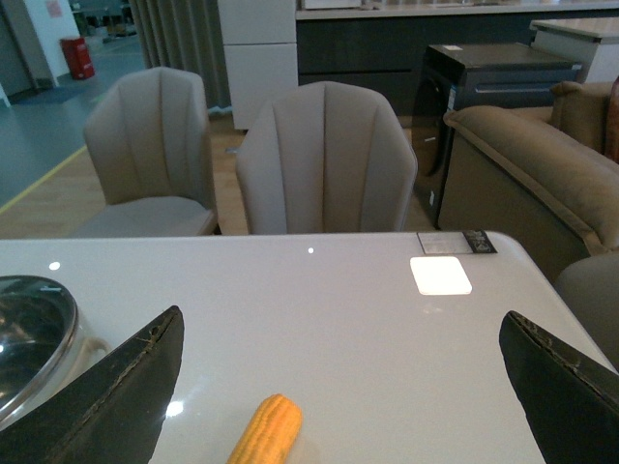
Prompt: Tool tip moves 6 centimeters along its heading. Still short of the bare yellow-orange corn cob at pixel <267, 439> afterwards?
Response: yes

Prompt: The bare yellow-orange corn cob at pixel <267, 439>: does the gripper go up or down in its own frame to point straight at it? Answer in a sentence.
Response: In the end effector's frame, the vertical direction toward the bare yellow-orange corn cob at pixel <267, 439> is down.

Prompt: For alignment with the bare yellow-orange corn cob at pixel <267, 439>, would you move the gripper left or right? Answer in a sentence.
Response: Aligning the TCP with the bare yellow-orange corn cob at pixel <267, 439> requires a shift to the left.

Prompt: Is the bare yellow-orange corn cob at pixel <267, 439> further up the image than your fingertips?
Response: No.

